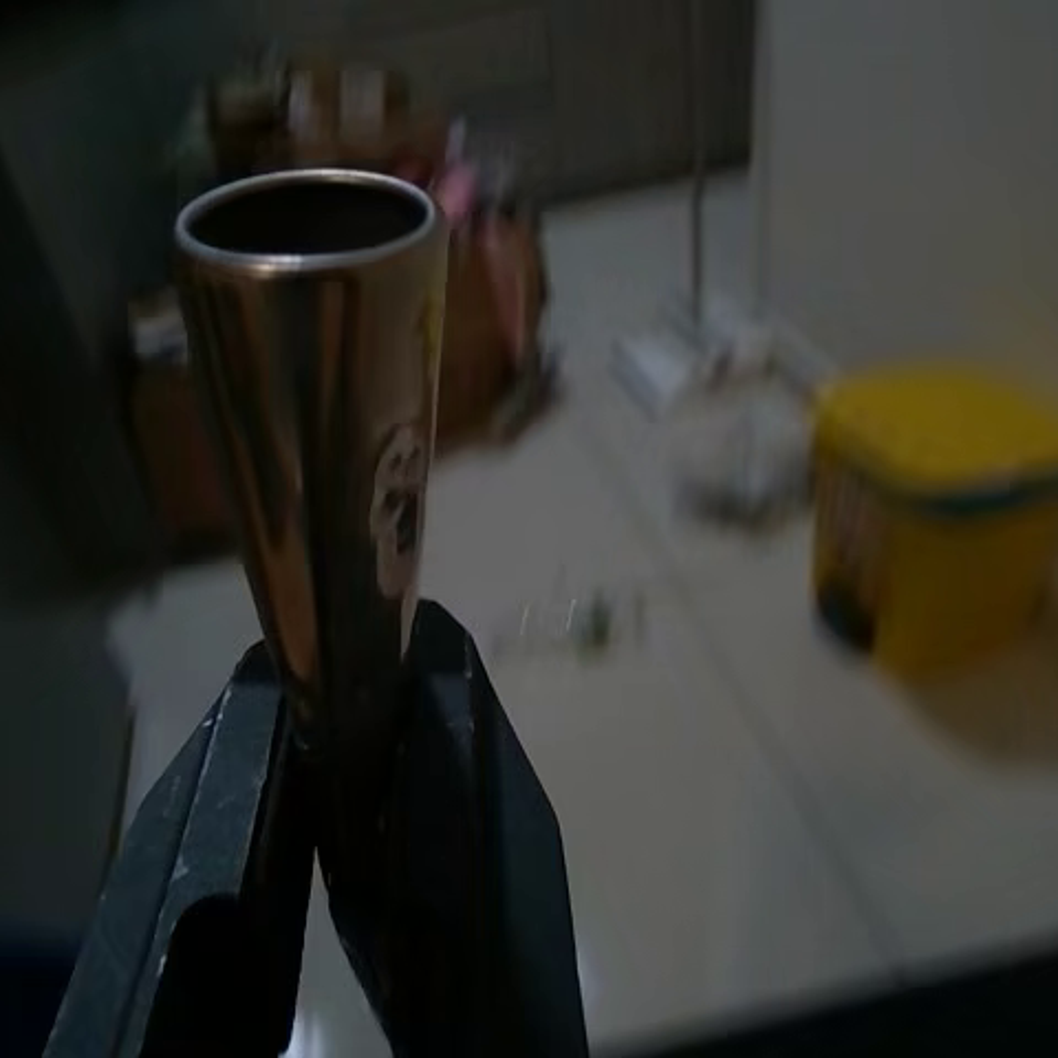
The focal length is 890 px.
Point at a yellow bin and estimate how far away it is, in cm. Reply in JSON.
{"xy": [957, 474], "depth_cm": 81.5}
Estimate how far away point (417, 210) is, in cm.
6.9
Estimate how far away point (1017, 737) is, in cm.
89.4
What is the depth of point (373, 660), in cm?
6.8
